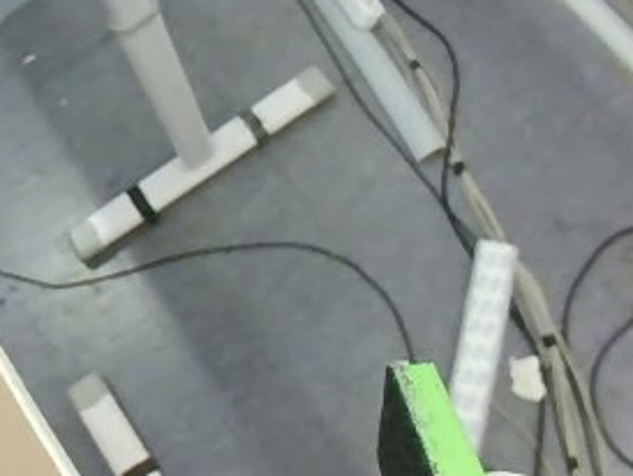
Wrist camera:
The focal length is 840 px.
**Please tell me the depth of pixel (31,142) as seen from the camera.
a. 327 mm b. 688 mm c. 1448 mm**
c

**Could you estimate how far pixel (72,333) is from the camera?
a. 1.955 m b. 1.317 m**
b

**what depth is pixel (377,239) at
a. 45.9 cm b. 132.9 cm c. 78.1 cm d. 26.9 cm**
b

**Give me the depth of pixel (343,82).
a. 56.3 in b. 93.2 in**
a

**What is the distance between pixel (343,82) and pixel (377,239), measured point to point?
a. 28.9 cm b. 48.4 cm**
a

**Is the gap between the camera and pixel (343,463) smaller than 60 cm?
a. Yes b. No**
b

